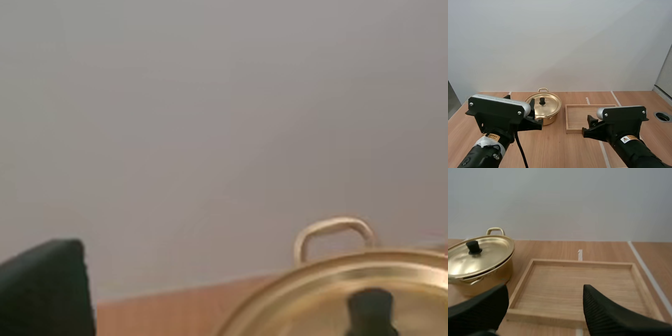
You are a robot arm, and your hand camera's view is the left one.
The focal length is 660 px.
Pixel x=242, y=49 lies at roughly 469 mm from the camera.
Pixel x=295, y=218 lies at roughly 518 mm from the camera.
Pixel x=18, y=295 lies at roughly 105 mm from the camera.
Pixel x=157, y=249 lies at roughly 529 mm from the camera.
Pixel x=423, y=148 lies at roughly 495 mm from the camera.
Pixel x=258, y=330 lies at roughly 358 mm from the camera.
